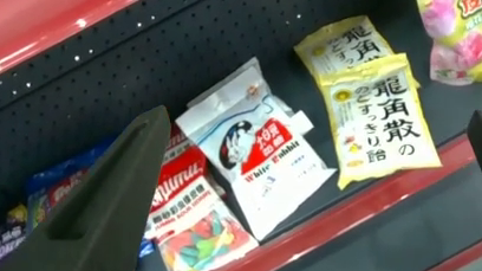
Please check if the yellow lozenge bag at (378, 124)'s width goes beyond 200 mm.
Answer:
No.
distance from camera to the yellow lozenge bag at (378, 124) (mm)?
Answer:
Roughly 531 mm.
